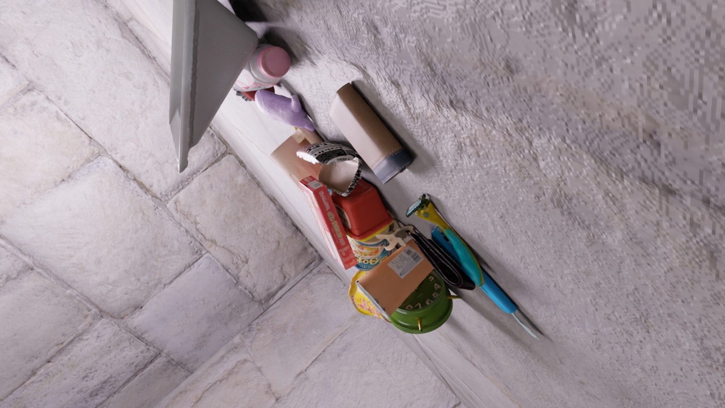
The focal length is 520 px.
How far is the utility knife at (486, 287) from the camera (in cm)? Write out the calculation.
Opposite edges: (432, 229), (538, 338)
Actual size across the view ≈ 19.6 cm
Size in pixels = √((538 - 432)² + (338 - 229)²) = 152 px
Depth = focal length × actual size / size in pixels = 520 × 19.6 / 152 = 67.1 cm
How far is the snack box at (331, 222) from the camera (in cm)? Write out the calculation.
Opposite edges: (308, 176), (349, 268)
Actual size across the view ≈ 16.7 cm
Size in pixels = √((349 - 308)² + (268 - 176)²) = 101 px
Depth = focal length × actual size / size in pixels = 520 × 16.7 / 101 = 86.0 cm
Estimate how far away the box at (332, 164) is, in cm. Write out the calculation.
Opposite edges: (305, 146), (350, 193)
Actual size across the view ≈ 10.3 cm
Size in pixels = √((350 - 305)² + (193 - 146)²) = 65 px
Depth = focal length × actual size / size in pixels = 520 × 10.3 / 65 = 82.4 cm
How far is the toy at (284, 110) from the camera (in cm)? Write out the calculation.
Opposite edges: (256, 91), (314, 130)
Actual size across the view ≈ 11.6 cm
Size in pixels = √((314 - 256)² + (130 - 91)²) = 70 px
Depth = focal length × actual size / size in pixels = 520 × 11.6 / 70 = 86.2 cm
